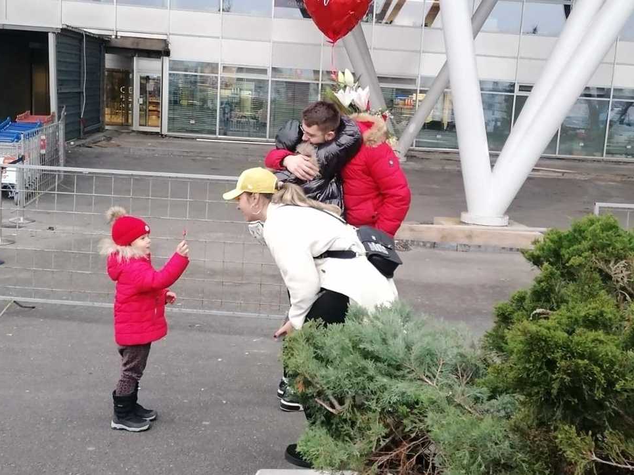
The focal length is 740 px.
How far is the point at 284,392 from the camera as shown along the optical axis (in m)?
4.84

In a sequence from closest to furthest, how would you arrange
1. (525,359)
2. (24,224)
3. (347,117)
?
(525,359)
(347,117)
(24,224)

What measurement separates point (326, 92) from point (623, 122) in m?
23.4

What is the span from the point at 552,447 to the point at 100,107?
24818 mm

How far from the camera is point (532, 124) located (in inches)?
437

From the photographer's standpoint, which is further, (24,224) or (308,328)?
(24,224)

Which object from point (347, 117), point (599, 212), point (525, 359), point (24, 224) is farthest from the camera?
point (24, 224)

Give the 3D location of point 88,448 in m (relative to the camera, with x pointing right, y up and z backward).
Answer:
(-1.34, -1.24, -4.40)

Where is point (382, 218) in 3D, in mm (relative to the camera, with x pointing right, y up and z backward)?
(418, 119, -4723)

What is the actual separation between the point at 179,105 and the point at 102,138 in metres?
3.44

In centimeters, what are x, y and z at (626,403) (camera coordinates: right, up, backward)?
(80, -43, -190)

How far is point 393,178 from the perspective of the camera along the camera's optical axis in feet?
15.2

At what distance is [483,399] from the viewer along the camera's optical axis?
8.35ft

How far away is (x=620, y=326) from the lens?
228 centimetres

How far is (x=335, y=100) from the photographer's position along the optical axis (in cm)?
478

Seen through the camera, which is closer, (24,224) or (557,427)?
(557,427)

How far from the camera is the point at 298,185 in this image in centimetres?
437

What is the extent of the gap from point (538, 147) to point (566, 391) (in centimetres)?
979

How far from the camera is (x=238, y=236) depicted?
27.0 ft

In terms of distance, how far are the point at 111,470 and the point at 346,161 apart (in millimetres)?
2215

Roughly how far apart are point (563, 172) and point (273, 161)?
1912 cm

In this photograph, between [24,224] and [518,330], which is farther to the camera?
[24,224]

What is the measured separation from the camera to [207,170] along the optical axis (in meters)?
18.9
